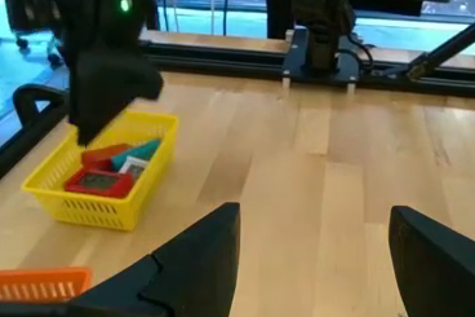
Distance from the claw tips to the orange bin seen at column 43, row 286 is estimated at 0.31 metres.
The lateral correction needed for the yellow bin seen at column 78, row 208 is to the left.
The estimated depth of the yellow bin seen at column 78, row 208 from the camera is 0.41 metres.
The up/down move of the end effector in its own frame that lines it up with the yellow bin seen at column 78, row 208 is 0.14 metres down.
